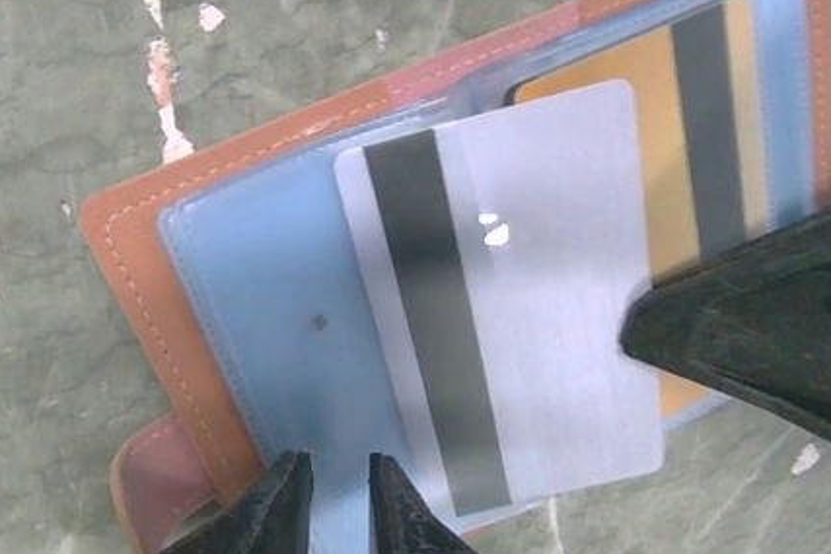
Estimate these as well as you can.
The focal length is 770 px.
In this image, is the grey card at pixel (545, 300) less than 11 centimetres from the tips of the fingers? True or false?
True
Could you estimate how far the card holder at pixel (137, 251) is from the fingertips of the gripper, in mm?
61 millimetres
